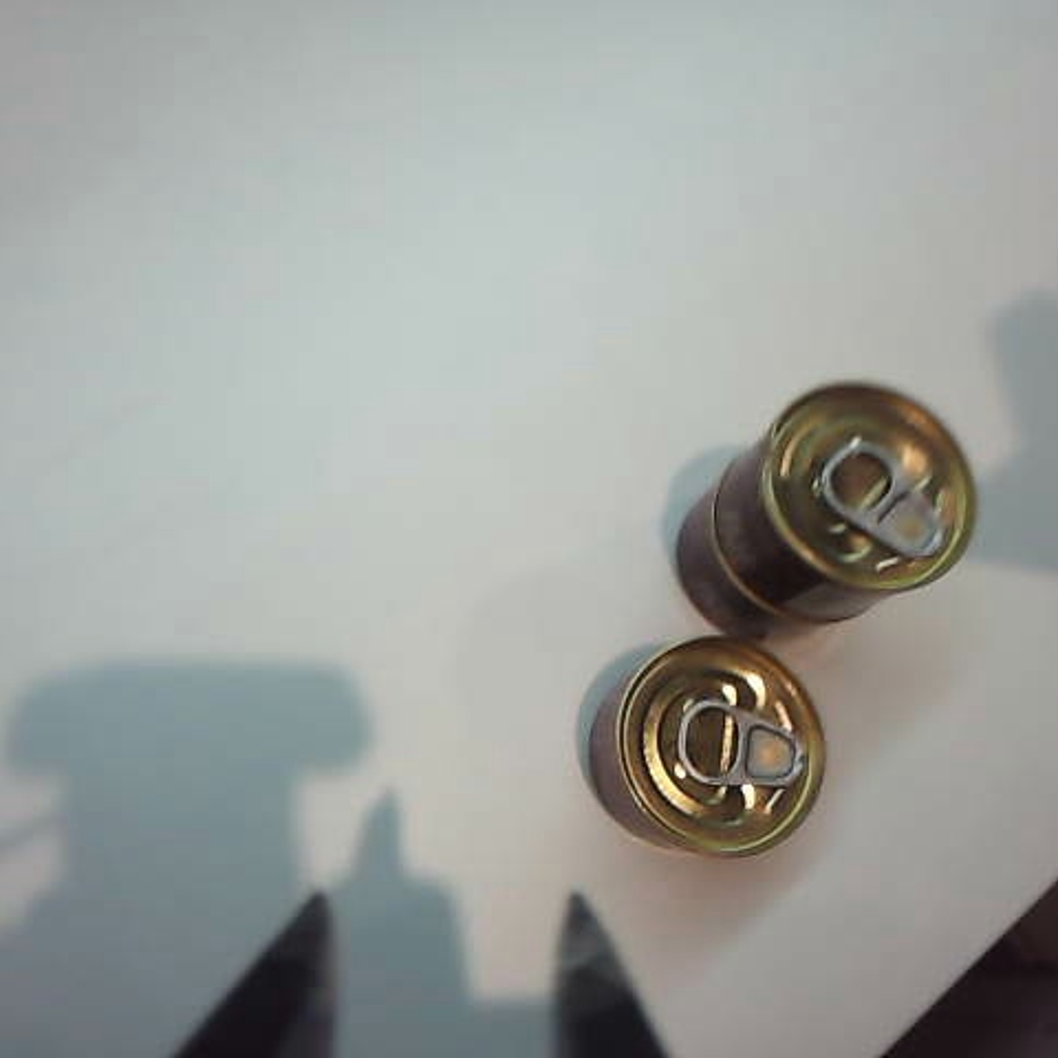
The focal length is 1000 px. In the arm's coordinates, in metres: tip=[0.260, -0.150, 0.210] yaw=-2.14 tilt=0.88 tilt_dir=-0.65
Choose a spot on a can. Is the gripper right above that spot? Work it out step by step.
Can: at (706, 759)
Going straight down, the gripper lands at: (432, 921)
Offset right in the picture ≈ 0.065 m
Offset up in the picture ≈ 0.039 m
Picture right, in the arm's axes = (cos(yaw), sin(yaw)) = (cos(-2.14), sin(-2.14)) = (-0.539, -0.842)
Picture up, in the arm's axes = (-sin(yaw), cos(yaw)) = (0.842, -0.539)
Move = offset right · picture right + offset up · picture up = 0.065 · (-0.539, -0.842) + 0.039 · (0.842, -0.539) = (-0.002, -0.076) m
Target = tip + move = (0.260, -0.150) + (-0.002, -0.076) = (0.258, -0.226) m
Distance to move = √((-0.002)² + (-0.076)²) = 0.076 m
Lined up (within 0.02 m)? 0.076 ≥ 0.02, so no
